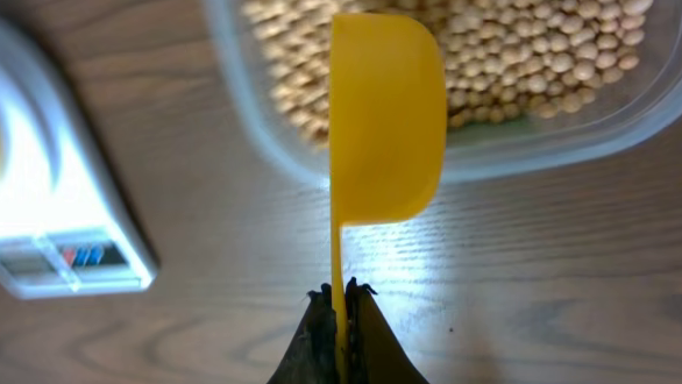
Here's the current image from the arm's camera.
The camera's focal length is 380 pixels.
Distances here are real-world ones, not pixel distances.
Tell me the distance between the spot at (x=440, y=239) and the spot at (x=434, y=246).
Answer:
About 0.6 cm
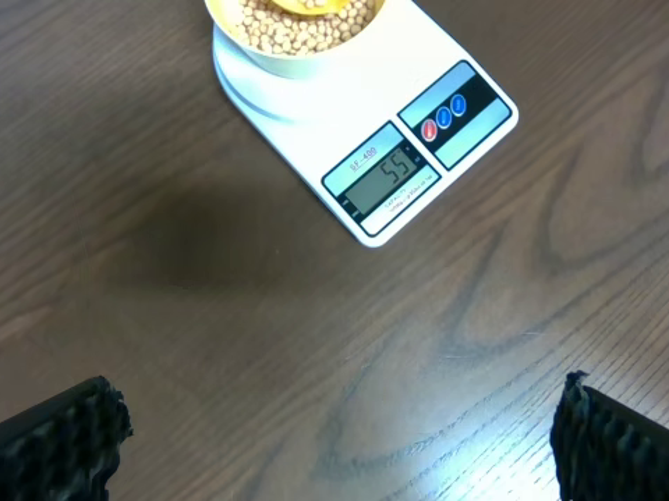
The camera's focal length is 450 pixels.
Tell me the distance between the spot at (x=445, y=166) and the spot at (x=56, y=388).
Answer:
About 31.4 cm
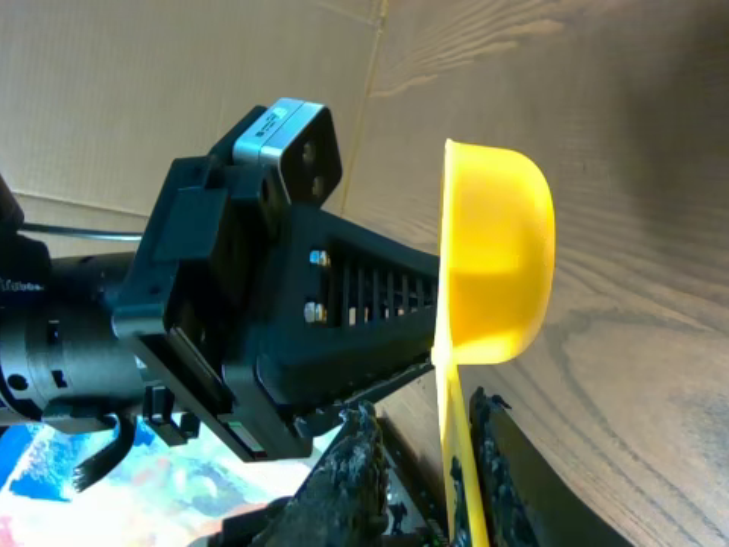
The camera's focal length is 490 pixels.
Tell me the distance between the spot at (x=637, y=514) and the spot at (x=550, y=211).
Answer:
About 19.0 cm
